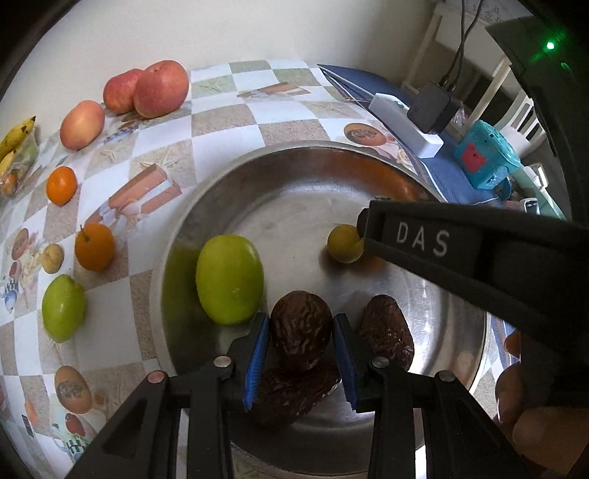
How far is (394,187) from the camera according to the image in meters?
0.178

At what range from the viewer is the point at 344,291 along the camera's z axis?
0.154m

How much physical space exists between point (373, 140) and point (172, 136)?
0.215m

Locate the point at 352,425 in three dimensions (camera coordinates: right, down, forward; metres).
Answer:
(0.036, 0.108, 0.115)

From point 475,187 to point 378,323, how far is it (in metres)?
0.287

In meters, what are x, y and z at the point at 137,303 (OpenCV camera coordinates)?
(-0.112, 0.031, 0.126)

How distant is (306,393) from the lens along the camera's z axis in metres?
0.100

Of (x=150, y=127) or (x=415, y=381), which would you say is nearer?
(x=415, y=381)

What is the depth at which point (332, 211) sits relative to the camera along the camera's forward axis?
178mm

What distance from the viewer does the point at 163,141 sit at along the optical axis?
178mm

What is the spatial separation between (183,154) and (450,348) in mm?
282

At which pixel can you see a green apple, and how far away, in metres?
(230, 278), 0.111 metres

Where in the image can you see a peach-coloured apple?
(82,124)

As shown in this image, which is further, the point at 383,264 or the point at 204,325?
the point at 383,264

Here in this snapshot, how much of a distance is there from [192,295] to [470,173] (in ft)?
1.216

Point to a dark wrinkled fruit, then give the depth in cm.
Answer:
(300, 335), 10.6 cm

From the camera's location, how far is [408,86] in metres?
0.383

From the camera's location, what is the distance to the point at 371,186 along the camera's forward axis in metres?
0.182

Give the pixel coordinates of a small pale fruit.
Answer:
(52, 259)

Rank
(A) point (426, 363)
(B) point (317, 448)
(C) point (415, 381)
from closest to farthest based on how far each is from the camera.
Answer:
(C) point (415, 381)
(B) point (317, 448)
(A) point (426, 363)

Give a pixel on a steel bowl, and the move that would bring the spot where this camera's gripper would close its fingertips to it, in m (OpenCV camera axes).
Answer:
(287, 173), offset (-0.008, -0.101, 0.037)

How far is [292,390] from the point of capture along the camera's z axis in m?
0.100

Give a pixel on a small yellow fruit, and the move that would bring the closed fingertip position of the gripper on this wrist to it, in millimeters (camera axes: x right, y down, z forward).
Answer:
(344, 244), offset (29, -44, 8)
